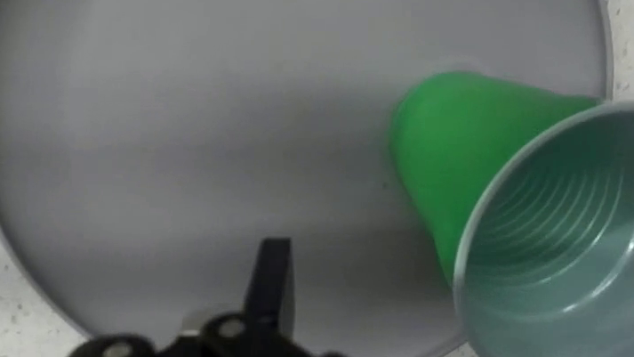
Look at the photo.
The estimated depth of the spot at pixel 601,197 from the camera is 9 inches.
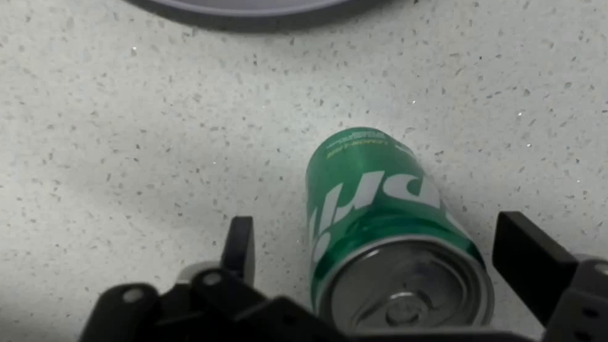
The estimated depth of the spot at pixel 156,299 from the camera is 4 inches.
